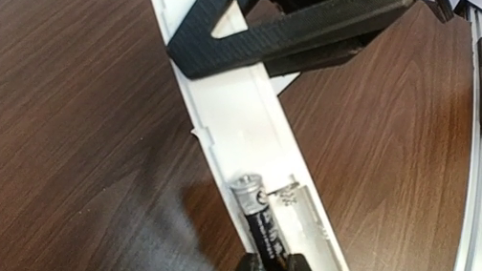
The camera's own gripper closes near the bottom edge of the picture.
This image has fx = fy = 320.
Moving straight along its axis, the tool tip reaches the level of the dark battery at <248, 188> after 14mm.
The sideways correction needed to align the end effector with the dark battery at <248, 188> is 8mm to the left.
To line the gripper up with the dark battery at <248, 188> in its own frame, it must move 22mm up.
